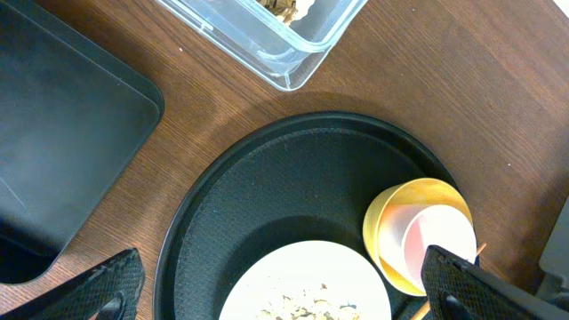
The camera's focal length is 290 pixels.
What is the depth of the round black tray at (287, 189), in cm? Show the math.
True size ≈ 30.1 cm
Edges: (160, 257), (423, 146)
Size in pixels = √((423 − 160)² + (257 − 146)²) = 285 px
Distance from the camera = focal length × true size ÷ size in pixels = 290 × 30.1 ÷ 285 = 30.6 cm
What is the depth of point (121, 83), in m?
0.269
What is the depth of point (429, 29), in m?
0.369
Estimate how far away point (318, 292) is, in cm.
30.5
